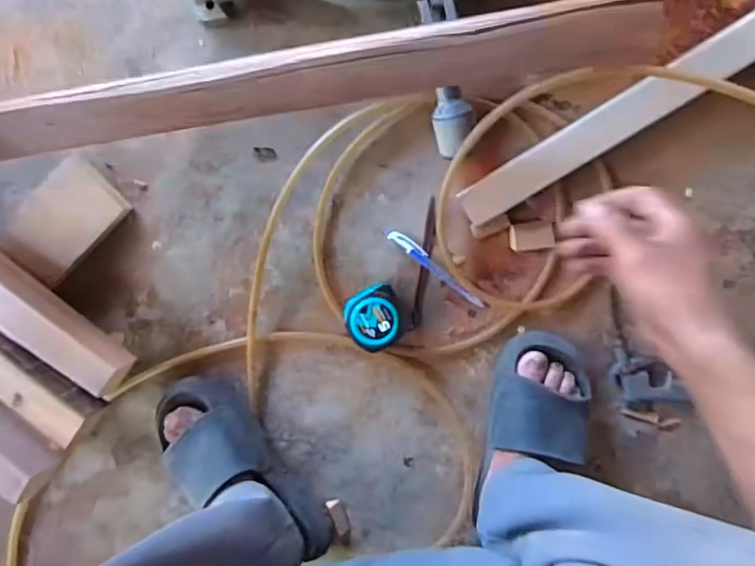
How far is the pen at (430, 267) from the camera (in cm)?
57.9
